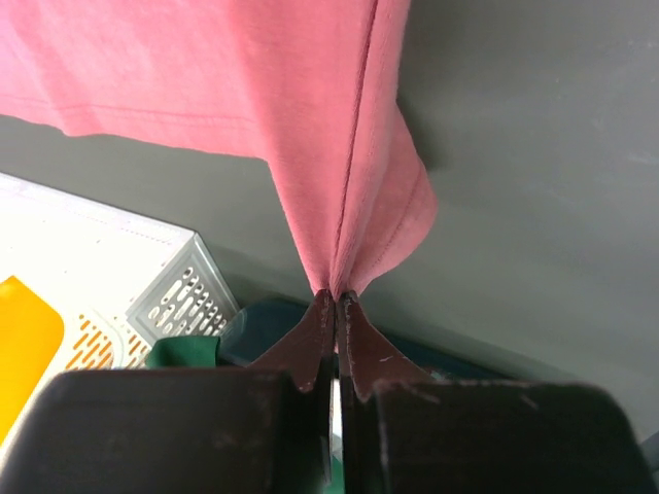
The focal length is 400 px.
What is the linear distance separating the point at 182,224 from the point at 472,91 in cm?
26.8

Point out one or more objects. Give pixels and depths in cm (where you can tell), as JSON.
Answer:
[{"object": "cloth", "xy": [309, 103]}, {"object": "basket", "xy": [113, 268], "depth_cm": 32.5}]

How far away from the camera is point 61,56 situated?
24.3cm

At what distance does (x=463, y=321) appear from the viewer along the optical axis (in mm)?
260

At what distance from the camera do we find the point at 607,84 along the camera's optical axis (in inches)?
5.09

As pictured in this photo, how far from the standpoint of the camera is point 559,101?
0.457 feet

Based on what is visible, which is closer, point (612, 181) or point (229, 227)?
point (612, 181)

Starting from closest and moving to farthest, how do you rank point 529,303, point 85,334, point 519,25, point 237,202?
point 519,25
point 529,303
point 237,202
point 85,334

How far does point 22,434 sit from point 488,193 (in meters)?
0.181

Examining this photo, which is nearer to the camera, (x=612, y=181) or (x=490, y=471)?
(x=490, y=471)

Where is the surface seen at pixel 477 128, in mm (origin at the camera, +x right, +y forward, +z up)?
(57, 161, 48)

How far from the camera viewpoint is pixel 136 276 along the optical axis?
0.316 m

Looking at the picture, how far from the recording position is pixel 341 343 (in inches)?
3.71

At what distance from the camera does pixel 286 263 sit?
310 mm

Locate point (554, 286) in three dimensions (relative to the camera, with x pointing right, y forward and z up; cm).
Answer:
(11.2, 20.3, -2.0)

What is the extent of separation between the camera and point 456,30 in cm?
13.8

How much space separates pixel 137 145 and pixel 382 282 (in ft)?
0.647

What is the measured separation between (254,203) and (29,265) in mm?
225
